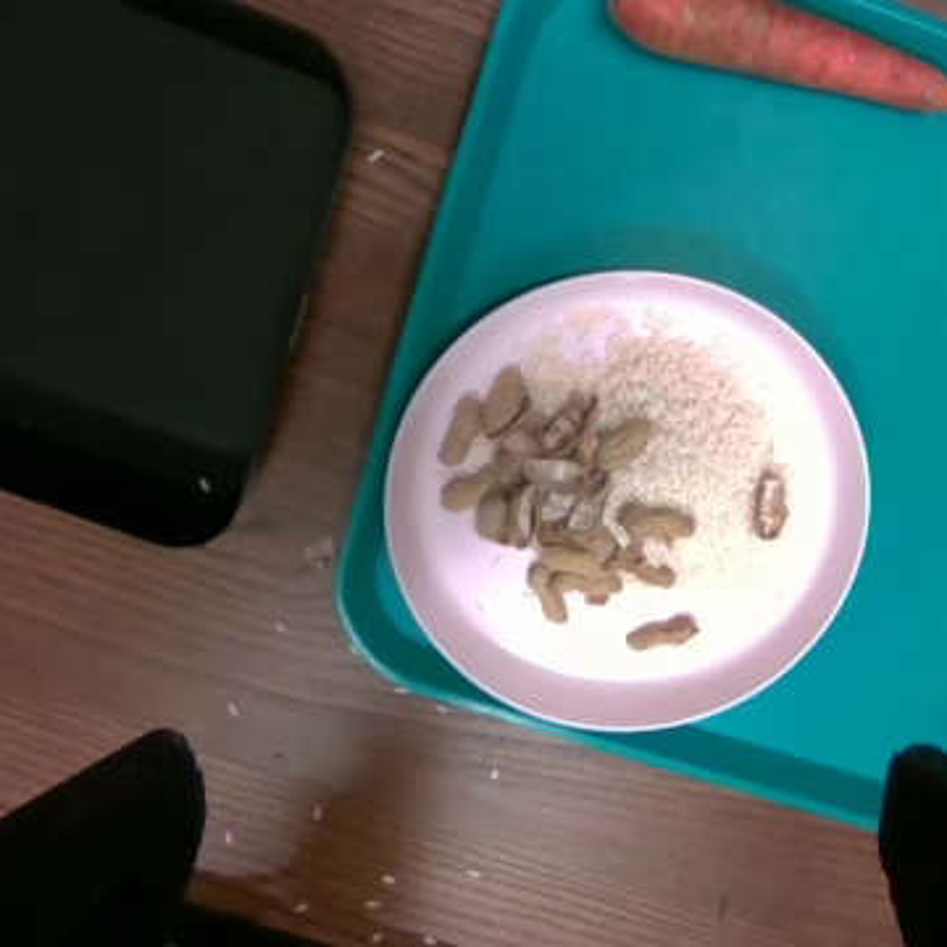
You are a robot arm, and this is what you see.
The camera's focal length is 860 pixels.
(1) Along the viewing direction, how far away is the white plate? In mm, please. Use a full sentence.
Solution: The white plate has a depth from the camera of 364 mm.
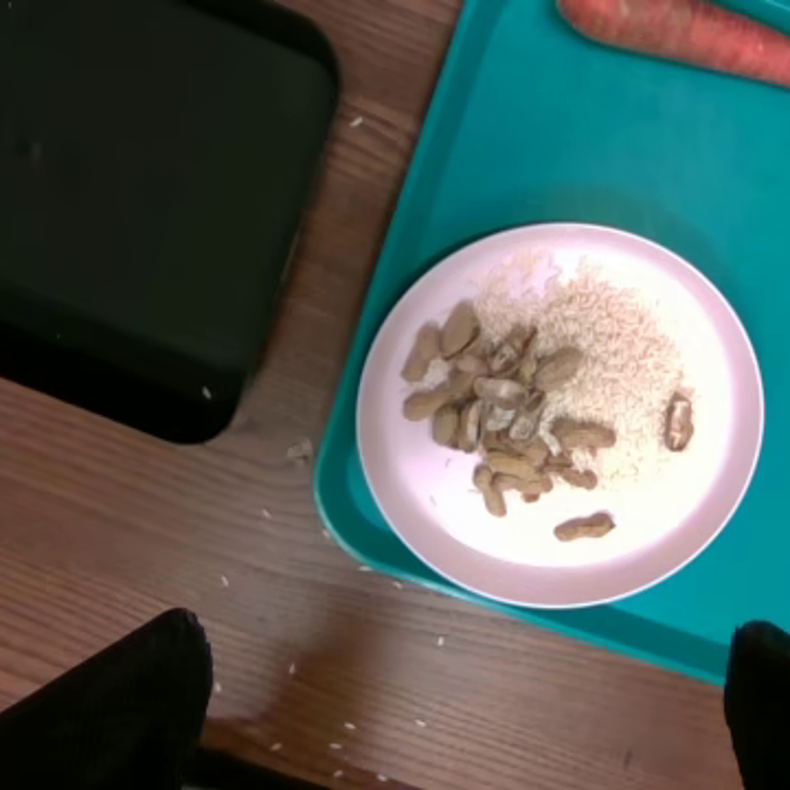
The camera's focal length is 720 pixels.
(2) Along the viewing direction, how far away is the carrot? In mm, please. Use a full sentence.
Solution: The carrot has a depth from the camera of 279 mm.
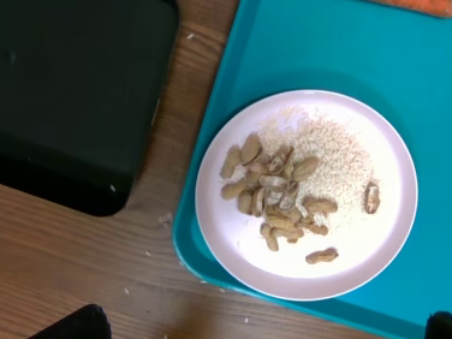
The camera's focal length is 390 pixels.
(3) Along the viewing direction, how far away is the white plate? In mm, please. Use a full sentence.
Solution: The white plate has a depth from the camera of 364 mm.
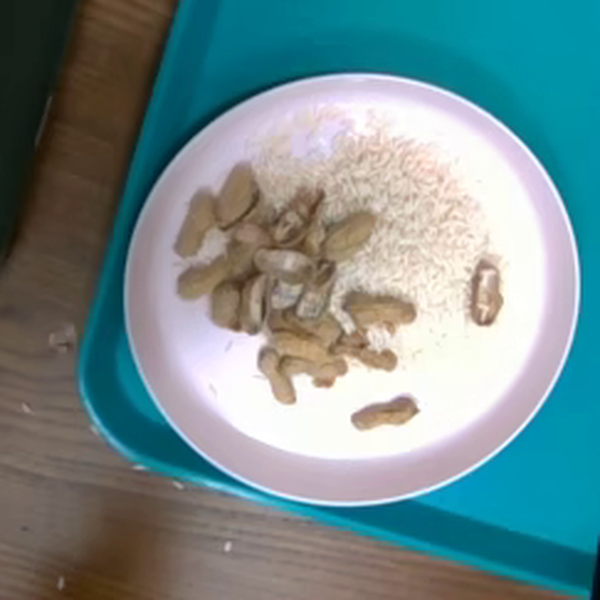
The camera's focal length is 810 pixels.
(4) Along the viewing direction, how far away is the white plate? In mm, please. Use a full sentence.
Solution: The white plate has a depth from the camera of 364 mm.
